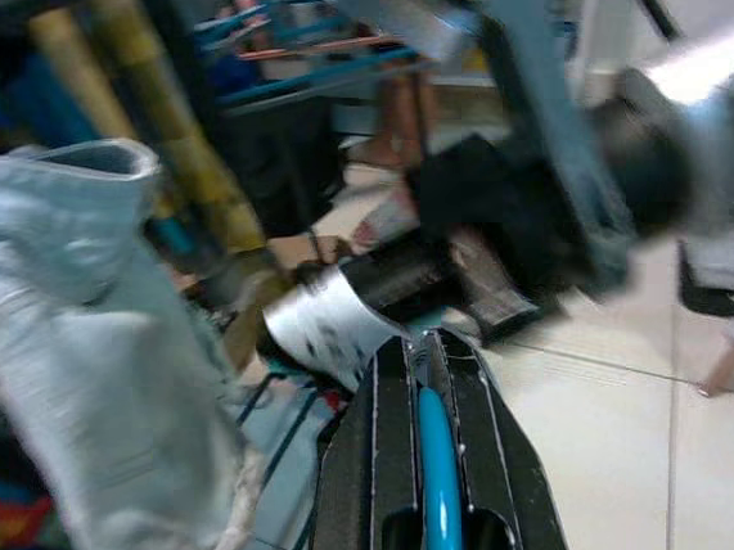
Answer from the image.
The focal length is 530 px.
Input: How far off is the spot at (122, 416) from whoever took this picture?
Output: 28.3cm
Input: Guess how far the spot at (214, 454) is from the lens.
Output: 37.0cm
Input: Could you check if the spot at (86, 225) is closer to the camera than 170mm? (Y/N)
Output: N
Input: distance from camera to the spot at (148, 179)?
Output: 32.4cm
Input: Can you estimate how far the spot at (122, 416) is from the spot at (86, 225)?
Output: 11.0cm
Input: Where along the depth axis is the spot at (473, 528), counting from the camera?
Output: 6.5cm
